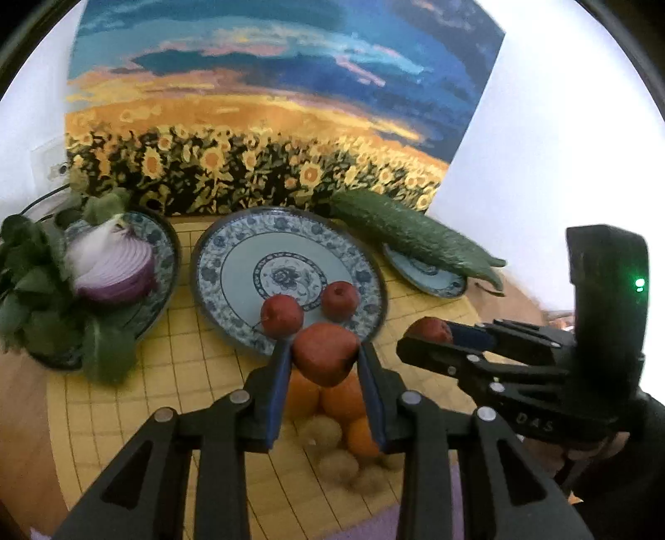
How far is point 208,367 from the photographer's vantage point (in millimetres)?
158

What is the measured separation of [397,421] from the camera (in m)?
0.070

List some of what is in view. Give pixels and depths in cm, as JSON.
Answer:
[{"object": "red fruit", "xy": [326, 353], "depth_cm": 11.0}, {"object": "cut purple onion", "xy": [112, 270], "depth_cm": 11.9}]

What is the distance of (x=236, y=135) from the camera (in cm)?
20.7

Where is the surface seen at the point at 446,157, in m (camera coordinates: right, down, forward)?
(0.188, -0.189, 0.315)

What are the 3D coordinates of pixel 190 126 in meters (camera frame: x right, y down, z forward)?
(-0.121, -0.145, 0.180)

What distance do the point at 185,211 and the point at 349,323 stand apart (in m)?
0.207

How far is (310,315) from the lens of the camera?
209mm

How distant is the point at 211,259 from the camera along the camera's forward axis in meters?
0.204

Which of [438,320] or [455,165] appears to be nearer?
[438,320]

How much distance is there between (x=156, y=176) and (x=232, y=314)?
0.534ft

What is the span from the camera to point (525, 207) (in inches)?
13.00

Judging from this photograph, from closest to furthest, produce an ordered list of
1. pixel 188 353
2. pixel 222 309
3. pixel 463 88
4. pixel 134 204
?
pixel 188 353 → pixel 222 309 → pixel 134 204 → pixel 463 88

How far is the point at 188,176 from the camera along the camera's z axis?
0.215 m

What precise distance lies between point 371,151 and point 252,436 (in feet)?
0.996

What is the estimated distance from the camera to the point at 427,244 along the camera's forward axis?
276 millimetres

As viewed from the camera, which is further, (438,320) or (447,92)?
(447,92)

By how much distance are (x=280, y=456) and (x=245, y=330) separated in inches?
3.67
